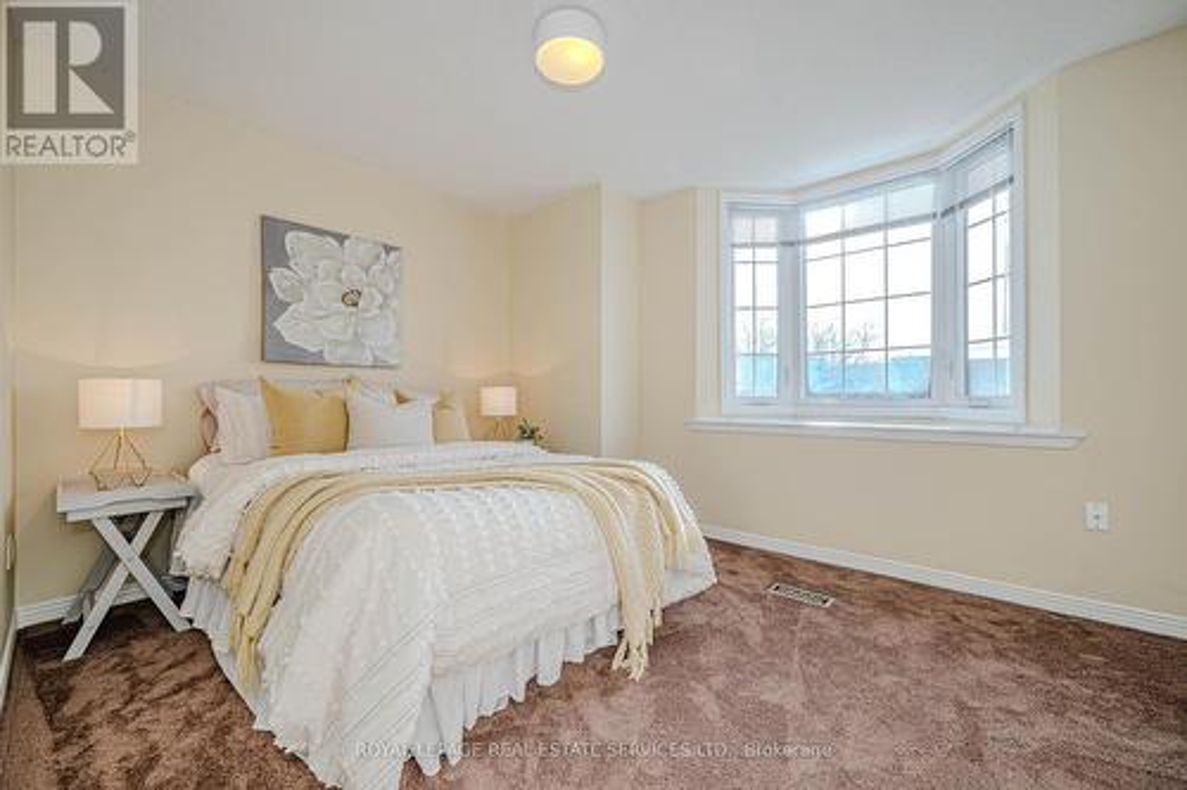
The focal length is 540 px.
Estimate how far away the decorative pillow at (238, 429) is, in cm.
247.1
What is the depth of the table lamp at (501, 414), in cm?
371.7
